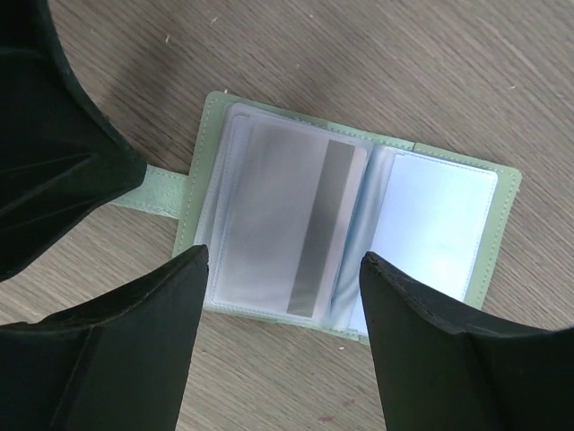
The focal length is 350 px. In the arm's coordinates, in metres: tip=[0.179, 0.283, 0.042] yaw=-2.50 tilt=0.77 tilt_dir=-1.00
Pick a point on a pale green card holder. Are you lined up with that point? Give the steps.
Pale green card holder: pixel (168, 193)
Where the gripper would land if lowered vertically: (279, 246)
Offset right in the picture ~ -0.053 m
Offset up in the picture ~ 0.026 m
Picture right, in the arm's axes = (cos(yaw), sin(yaw)) = (cos(-2.50), sin(-2.50)) = (-0.801, -0.598)
Picture up, in the arm's axes = (-sin(yaw), cos(yaw)) = (0.598, -0.801)
Move = offset right * picture right + offset up * picture up = -0.053 * (-0.801, -0.598) + 0.026 * (0.598, -0.801) = (0.058, 0.011) m
New position = tip + move = (0.179, 0.283) + (0.058, 0.011) = (0.237, 0.294) m
Length of the move = sqrt(0.058**2 + 0.011**2) = 0.059 m
Lined up (within 0.02 m)? 0.059 >= 0.02, so no
